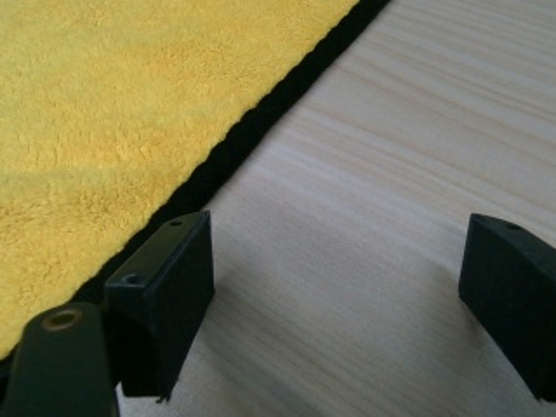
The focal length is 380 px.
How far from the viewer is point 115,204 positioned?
0.121m

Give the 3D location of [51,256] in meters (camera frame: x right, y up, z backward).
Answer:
(-0.066, -0.014, -0.113)

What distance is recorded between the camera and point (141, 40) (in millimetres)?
164

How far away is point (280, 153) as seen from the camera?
0.429ft

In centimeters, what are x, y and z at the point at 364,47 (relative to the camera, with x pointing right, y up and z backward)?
(3.6, 6.7, -15.6)

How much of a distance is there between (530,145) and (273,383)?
116 millimetres

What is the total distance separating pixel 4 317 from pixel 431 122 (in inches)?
5.71

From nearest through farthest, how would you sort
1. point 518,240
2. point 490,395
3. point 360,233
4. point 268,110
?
1. point 518,240
2. point 490,395
3. point 360,233
4. point 268,110

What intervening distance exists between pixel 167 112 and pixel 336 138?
6.3 centimetres

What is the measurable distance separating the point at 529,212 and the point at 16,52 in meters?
0.205

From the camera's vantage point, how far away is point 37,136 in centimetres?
13.8

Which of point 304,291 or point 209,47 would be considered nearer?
point 304,291

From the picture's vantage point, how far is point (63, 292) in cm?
10.7

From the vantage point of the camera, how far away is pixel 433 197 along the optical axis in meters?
0.118

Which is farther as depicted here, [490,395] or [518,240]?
[490,395]

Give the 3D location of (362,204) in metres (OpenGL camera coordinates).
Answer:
(0.027, 0.001, -0.119)

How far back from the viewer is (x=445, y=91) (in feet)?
0.463

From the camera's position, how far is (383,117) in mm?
136

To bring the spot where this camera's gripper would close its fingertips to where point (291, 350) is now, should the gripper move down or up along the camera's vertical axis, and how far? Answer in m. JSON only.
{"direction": "down", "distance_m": 0.031}

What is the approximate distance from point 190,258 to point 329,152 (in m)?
0.069

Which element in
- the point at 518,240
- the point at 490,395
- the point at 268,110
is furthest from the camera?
the point at 268,110

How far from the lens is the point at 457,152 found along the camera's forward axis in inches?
4.98

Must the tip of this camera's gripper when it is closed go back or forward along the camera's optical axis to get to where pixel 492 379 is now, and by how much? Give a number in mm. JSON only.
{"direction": "back", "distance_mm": 20}

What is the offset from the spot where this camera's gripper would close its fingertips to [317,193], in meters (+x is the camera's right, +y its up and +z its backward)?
(-0.003, 0.011, -0.010)

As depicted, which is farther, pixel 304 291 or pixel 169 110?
pixel 169 110

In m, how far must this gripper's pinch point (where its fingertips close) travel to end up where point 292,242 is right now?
0.012
